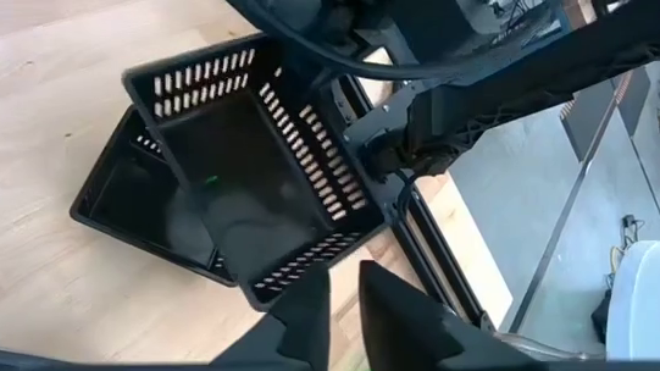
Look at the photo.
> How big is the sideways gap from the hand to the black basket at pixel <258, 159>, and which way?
51 millimeters left
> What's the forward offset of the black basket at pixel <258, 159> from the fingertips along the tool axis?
224 millimeters
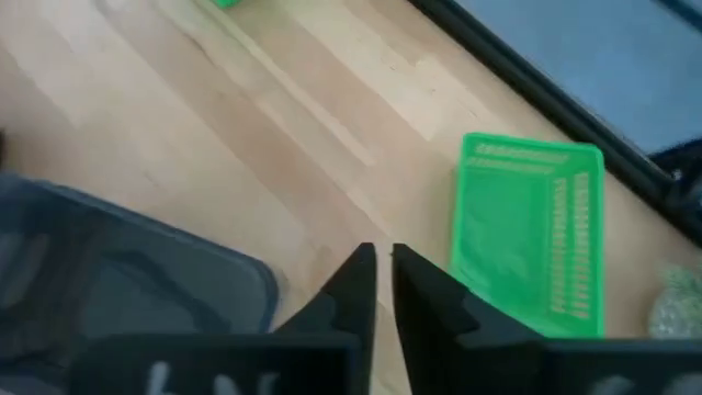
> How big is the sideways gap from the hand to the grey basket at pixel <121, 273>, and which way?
213 millimeters left
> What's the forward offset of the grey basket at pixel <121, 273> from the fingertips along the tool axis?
170 millimeters
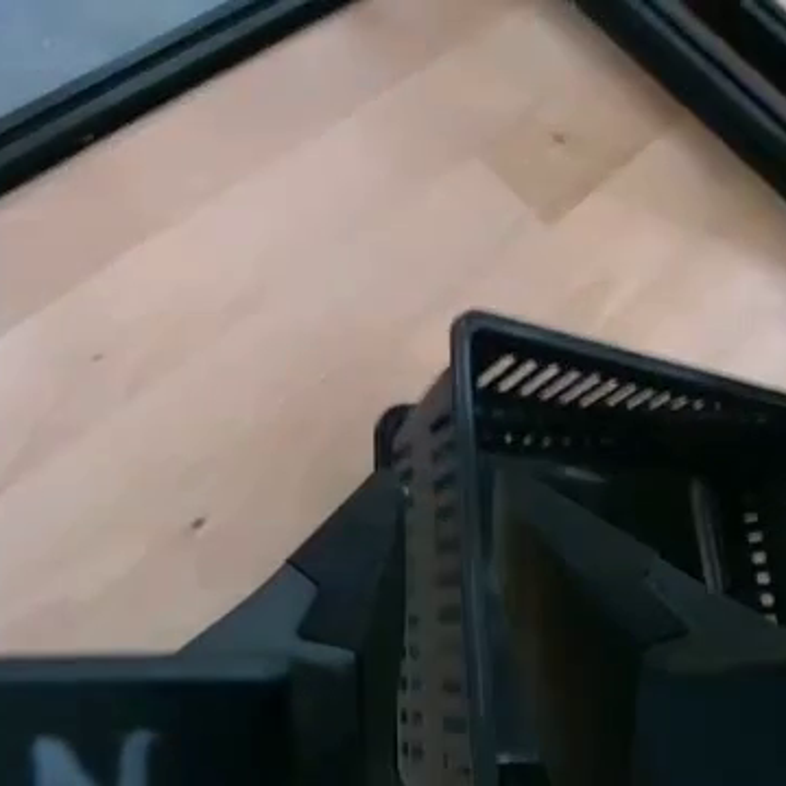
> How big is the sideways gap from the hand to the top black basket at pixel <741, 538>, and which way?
115 millimeters right
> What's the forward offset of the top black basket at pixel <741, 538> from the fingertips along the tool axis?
124 millimeters
